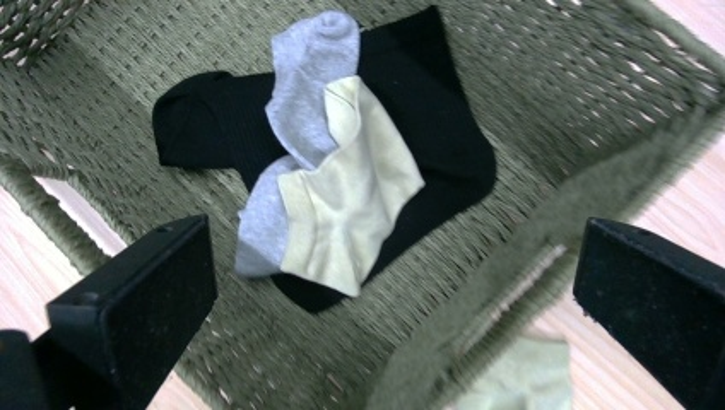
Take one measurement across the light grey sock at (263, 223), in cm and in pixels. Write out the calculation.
Actual size ≈ 8.0 cm
Endpoints: (255, 276), (273, 162)
Apparent size = √((273 − 255)² + (276 − 162)²) = 115 px
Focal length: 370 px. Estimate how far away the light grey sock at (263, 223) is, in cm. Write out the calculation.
Depth = focal length × actual size ÷ apparent size = 370 × 8.0 ÷ 115 = 25.7 cm
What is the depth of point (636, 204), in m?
0.152
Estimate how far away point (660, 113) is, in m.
0.188
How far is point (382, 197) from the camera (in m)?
0.256
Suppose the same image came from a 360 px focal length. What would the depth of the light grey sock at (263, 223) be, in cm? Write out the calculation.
Depth = focal length × actual size ÷ apparent size = 360 × 8.0 ÷ 115 = 25.0 cm
